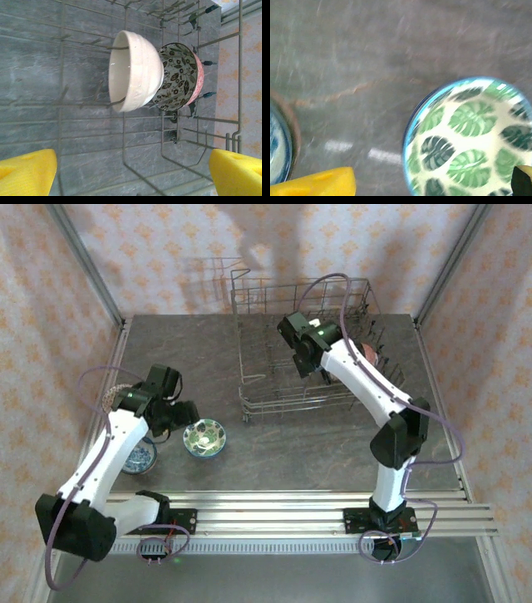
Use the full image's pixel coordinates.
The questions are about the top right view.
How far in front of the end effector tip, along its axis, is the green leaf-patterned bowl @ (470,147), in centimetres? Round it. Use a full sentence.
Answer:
To be level with the green leaf-patterned bowl @ (470,147), the gripper must still advance 11 cm.
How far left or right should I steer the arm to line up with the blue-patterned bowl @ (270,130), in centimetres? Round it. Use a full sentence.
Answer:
The left-right offset of the blue-patterned bowl @ (270,130) with respect to the end effector is 14 cm left.
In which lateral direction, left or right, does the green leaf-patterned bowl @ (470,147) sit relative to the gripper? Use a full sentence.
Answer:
With respect to the fingers, the green leaf-patterned bowl @ (470,147) is located on the right.
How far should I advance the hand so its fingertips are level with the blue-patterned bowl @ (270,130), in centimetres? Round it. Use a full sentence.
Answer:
The axial distance from the jaws to the blue-patterned bowl @ (270,130) is 9 cm.
